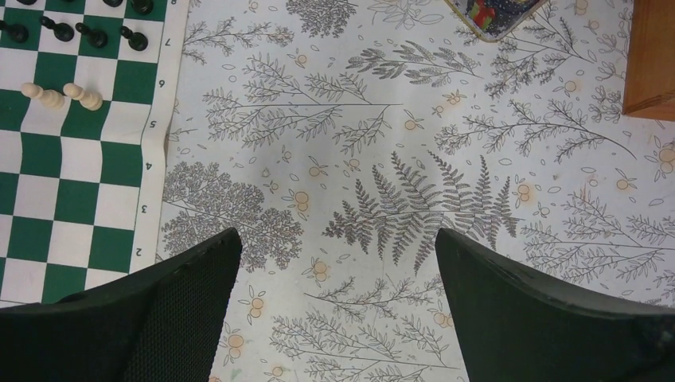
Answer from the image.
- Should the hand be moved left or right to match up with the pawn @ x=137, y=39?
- Left
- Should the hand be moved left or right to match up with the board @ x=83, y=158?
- Left
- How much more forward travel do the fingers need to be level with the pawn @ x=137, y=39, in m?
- 0.208 m
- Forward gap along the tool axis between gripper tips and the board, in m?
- 0.133 m
